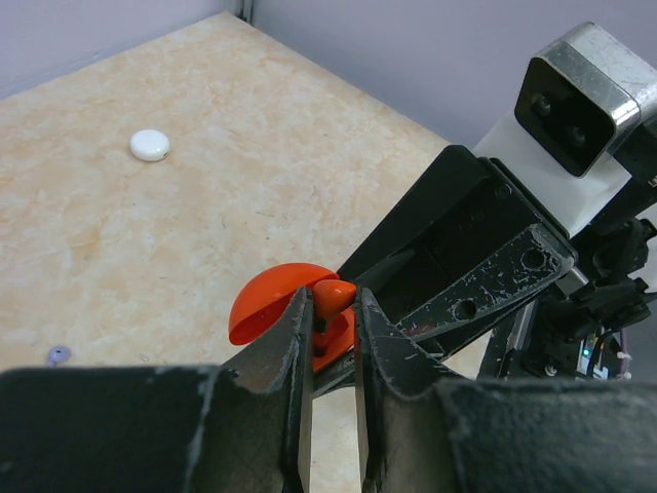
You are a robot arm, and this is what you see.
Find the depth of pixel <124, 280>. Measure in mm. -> Somewhere near 427 millimetres.
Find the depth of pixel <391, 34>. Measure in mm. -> Somewhere near 723 millimetres.
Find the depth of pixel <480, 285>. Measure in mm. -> Somewhere near 160 millimetres.
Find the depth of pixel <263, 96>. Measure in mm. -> Somewhere near 673 millimetres.
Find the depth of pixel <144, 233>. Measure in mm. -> Somewhere near 466 millimetres.
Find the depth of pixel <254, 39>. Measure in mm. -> Somewhere near 767 millimetres.
